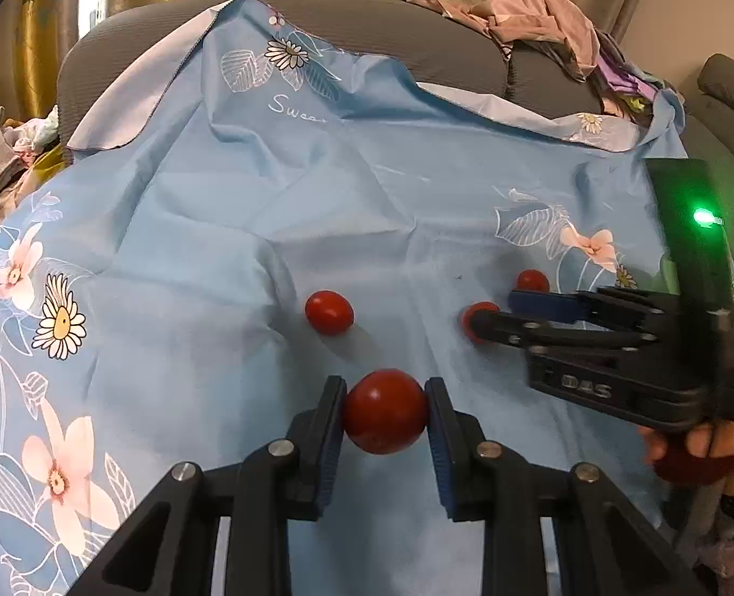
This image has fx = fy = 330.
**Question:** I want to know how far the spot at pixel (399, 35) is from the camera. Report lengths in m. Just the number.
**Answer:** 0.380

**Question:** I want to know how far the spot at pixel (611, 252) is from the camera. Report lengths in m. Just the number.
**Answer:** 0.277

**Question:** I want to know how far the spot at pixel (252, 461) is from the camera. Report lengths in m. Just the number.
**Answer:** 0.072

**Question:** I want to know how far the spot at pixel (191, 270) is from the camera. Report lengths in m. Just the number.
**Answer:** 0.185

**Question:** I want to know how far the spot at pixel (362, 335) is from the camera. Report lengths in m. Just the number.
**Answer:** 0.209

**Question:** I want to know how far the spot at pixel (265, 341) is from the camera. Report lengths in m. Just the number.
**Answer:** 0.160

